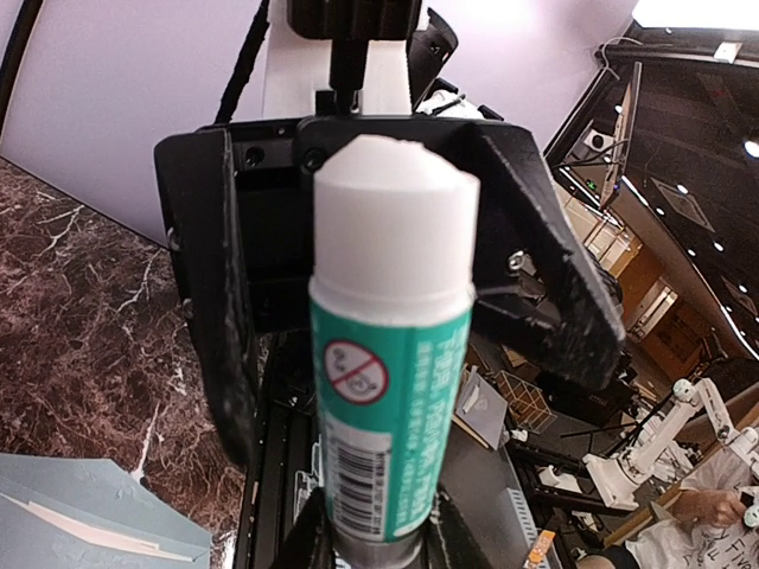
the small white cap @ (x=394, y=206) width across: 2 centimetres.
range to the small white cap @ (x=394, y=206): 5 centimetres.
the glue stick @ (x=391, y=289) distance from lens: 5 centimetres.
